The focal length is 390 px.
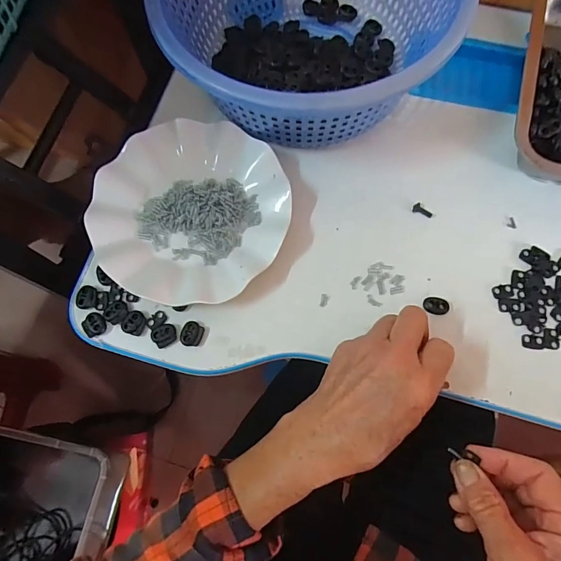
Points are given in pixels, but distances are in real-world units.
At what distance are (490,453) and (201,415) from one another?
754mm

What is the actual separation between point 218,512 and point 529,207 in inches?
14.85

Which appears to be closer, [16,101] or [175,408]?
[16,101]

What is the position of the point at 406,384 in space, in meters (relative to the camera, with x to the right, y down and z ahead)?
(0.082, 0.068, 0.257)

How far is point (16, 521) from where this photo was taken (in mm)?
584

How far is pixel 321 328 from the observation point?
34.5 cm

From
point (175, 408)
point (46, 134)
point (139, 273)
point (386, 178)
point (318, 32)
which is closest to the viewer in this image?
point (139, 273)

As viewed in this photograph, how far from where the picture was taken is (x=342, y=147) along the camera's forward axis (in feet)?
1.322

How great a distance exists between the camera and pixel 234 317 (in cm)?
34.8

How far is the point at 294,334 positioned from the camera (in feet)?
1.134

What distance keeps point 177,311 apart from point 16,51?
26.2cm

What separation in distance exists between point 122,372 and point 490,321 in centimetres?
98.9

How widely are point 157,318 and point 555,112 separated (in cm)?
40.5

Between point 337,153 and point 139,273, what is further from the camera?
point 337,153

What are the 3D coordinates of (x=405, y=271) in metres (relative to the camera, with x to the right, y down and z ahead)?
(0.114, -0.008, 0.358)

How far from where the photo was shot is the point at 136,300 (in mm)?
362

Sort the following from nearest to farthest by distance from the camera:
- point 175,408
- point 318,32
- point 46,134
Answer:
point 318,32 < point 46,134 < point 175,408

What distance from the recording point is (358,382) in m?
0.272

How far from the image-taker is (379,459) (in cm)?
26.4

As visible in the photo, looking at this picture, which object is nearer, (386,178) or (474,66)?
(386,178)

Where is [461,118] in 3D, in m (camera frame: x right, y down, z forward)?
(0.189, -0.169, 0.412)

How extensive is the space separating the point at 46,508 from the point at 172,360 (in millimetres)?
452

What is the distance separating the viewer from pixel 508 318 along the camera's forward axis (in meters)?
0.342
